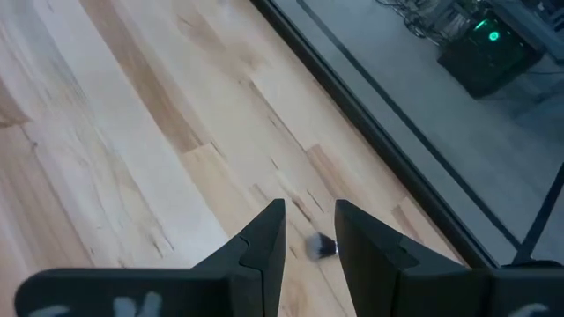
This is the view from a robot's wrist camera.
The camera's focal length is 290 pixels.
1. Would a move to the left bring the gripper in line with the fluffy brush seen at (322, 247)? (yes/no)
No.
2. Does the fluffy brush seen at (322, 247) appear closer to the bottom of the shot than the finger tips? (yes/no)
Yes.
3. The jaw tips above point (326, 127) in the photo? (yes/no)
No.
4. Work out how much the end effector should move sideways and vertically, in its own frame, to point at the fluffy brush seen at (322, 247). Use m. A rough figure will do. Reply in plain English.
The alignment correction needed for the fluffy brush seen at (322, 247) in gripper coordinates is 0.03 m right and 0.13 m down.
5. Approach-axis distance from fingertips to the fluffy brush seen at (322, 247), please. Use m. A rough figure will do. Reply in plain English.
Along the tool axis, the fluffy brush seen at (322, 247) sits beyond the tool tip by 0.14 m.
